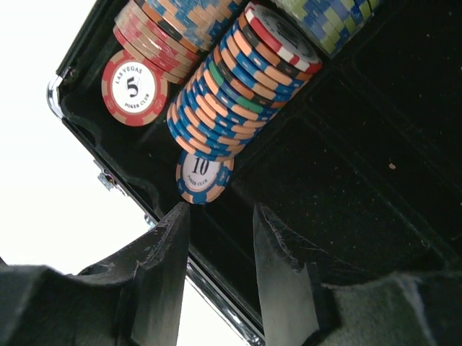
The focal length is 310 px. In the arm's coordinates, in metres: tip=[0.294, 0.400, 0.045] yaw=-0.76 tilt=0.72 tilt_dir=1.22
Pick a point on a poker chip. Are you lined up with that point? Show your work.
Poker chip: pixel (133, 88)
Spot straight below the gripper: (237, 192)
Gap right in the picture ≈ -0.052 m
Gap up in the picture ≈ 0.057 m
Picture right, in the arm's axes = (cos(yaw), sin(yaw)) = (cos(-0.76), sin(-0.76)) = (0.725, -0.689)
Picture up, in the arm's axes = (-sin(yaw), cos(yaw)) = (0.689, 0.725)
Move = gap right × picture right + gap up × picture up = -0.052 × (0.725, -0.689) + 0.057 × (0.689, 0.725) = (0.002, 0.077) m
Target = tip + move = (0.294, 0.400) + (0.002, 0.077) = (0.296, 0.477) m
Distance to move = √(0.002² + 0.077²) = 0.077 m
Lined up (within 0.02 m)? 0.077 ≥ 0.02, so no
